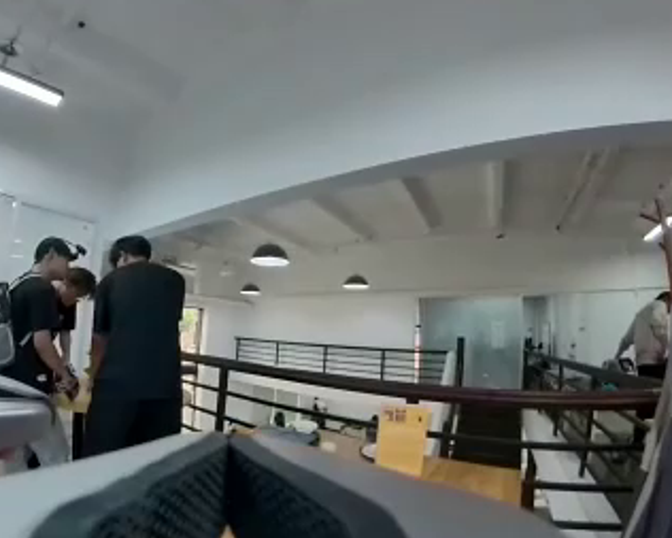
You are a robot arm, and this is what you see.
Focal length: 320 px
What's the depth of the point at (362, 1) in this frame? roughly 2.12 m
depth from camera for the point at (234, 137) roughly 2.45 m
The point at (441, 245) and the point at (220, 347): distance? roughly 5.56 m
How much distance separates the camera from the point at (94, 139)? roughly 2.96 m
Please tell me the depth of the point at (473, 307) as seen from the camera. roughly 6.87 m
What depth does the camera see the point at (364, 120) at? roughly 1.97 m
What distance separates the point at (220, 347) from the camera? roughly 7.39 m
Is the point at (441, 245) more distant from the camera than 4.9 m? True or false? true
